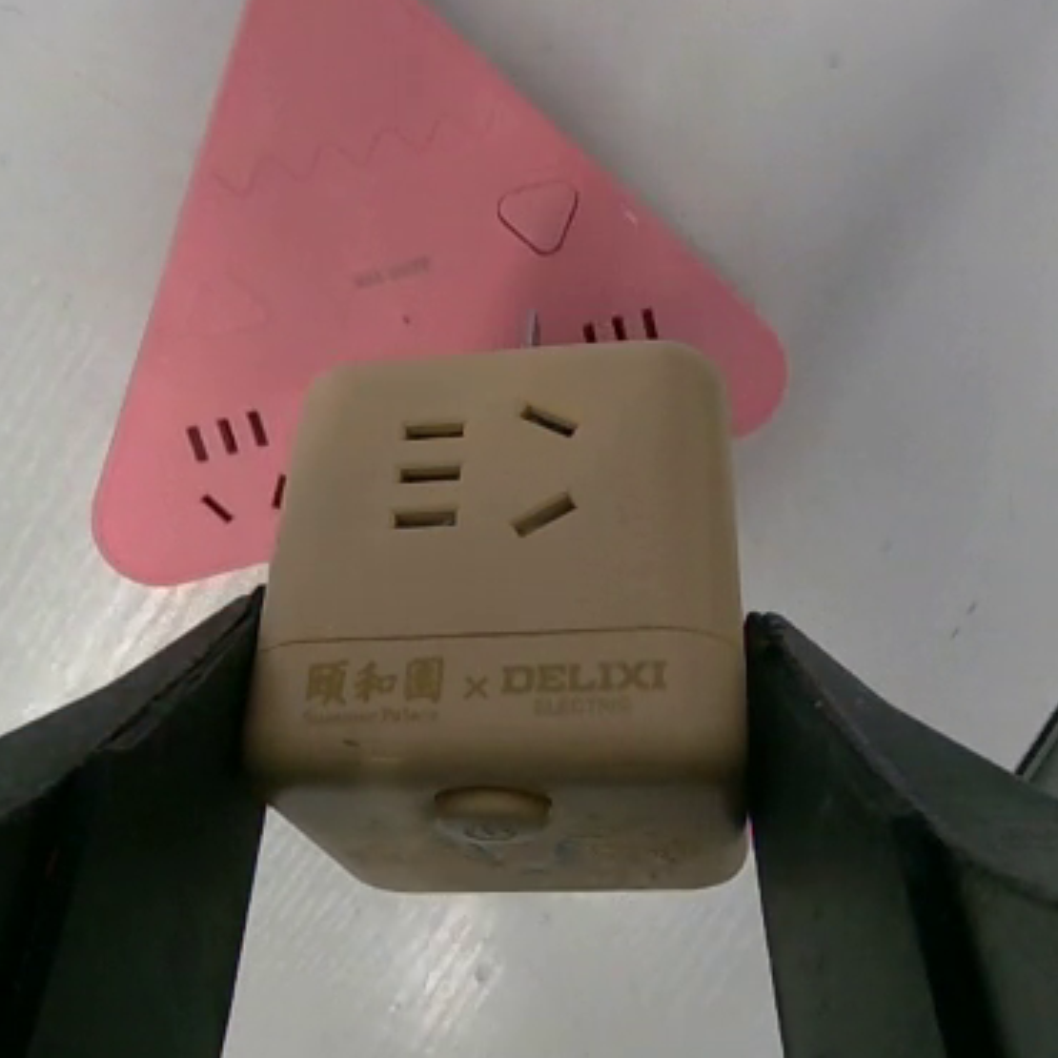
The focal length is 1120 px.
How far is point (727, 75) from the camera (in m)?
0.26
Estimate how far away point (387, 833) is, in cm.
13.3
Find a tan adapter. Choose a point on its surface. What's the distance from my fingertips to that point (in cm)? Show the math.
Where the fingertips would meet: pixel (517, 632), depth ≈ 14.9 cm
Tan adapter: pixel (498, 707), depth ≈ 11.7 cm
Forward = object depth − fingertip depth = 11.7 − 14.9 = -3.2 cm
Right of the fingertips ≈ -0.1 cm
Down from the fingertips ≈ 0.4 cm
Straight-line distance = √(forward² + right² + down²) = √((-3.2)² + (-0.1)² + 0.4²) = 3.2 cm
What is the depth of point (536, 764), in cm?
11.6
